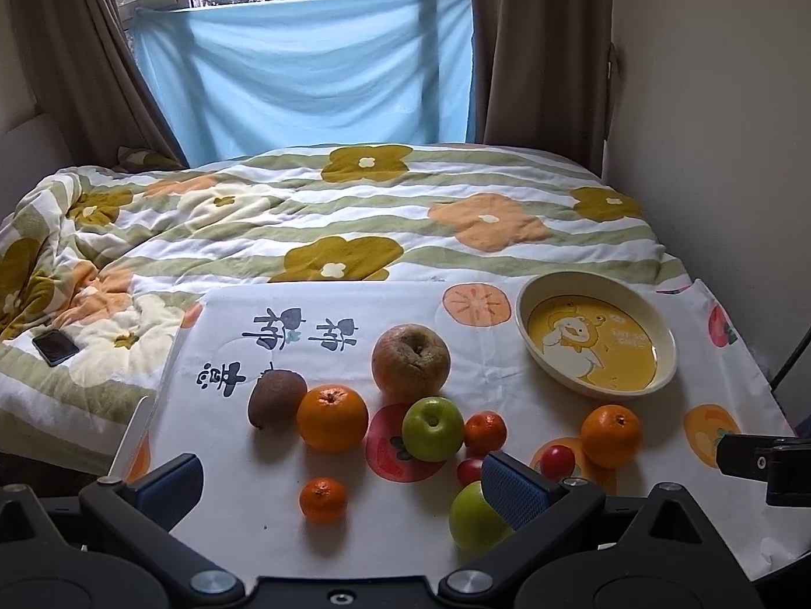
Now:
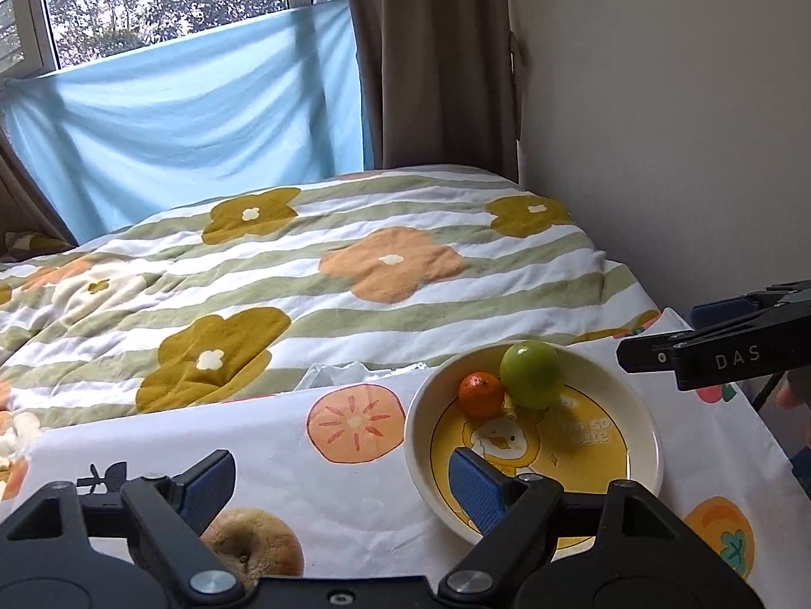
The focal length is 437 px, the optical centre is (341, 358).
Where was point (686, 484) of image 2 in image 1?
[693, 390]
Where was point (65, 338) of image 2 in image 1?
[190, 239]
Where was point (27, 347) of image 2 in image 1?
[150, 243]
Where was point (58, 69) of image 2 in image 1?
[191, 6]
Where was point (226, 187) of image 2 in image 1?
[338, 136]
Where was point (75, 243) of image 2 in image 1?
[188, 165]
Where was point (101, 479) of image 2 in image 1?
[278, 318]
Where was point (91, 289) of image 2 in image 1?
[216, 203]
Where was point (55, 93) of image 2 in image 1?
[186, 28]
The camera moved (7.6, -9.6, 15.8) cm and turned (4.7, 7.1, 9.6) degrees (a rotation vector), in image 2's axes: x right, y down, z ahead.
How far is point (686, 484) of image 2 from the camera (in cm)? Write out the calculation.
Match in image 1: (693, 390)
Lens distortion: too large to triangulate
Depth by eye ~ 25.8 cm
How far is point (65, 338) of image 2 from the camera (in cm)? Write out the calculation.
Match in image 1: (190, 239)
Lens distortion: too large to triangulate
Depth by eye ~ 85.2 cm
